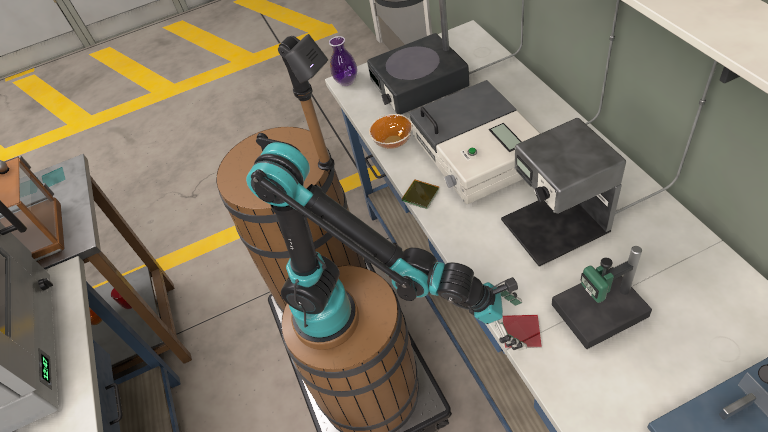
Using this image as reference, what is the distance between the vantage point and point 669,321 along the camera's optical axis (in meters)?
1.468

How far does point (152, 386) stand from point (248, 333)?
468 mm

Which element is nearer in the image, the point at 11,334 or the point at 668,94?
the point at 11,334

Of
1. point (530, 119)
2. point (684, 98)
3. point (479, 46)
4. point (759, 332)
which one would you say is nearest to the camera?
point (759, 332)

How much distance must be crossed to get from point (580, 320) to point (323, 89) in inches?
104.31

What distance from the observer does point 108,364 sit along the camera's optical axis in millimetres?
1853

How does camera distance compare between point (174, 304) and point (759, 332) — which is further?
point (174, 304)

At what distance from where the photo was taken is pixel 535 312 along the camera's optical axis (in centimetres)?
154.0

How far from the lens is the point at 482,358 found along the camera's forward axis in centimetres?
218.7

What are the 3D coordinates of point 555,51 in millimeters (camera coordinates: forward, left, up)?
(2030, -595, 571)

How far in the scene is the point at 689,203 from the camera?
1.707 metres

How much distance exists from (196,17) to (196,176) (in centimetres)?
181.5

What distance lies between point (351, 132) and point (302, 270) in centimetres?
112.4

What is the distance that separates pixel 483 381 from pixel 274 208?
1.184 meters

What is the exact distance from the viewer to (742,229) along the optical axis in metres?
1.552

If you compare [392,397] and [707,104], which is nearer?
[707,104]

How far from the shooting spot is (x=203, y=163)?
11.288 feet

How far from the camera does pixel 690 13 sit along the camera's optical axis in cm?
118.1

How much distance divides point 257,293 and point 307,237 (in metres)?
1.454

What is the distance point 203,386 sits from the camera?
250.8 cm

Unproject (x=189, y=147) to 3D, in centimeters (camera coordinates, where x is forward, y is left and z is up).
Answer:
(355.5, 118.1, 41.6)

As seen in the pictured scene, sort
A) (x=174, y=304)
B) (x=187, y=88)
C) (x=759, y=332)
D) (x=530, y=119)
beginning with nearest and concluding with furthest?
1. (x=759, y=332)
2. (x=530, y=119)
3. (x=174, y=304)
4. (x=187, y=88)

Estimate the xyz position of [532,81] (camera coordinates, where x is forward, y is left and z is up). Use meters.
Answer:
(2.139, -0.543, 0.491)
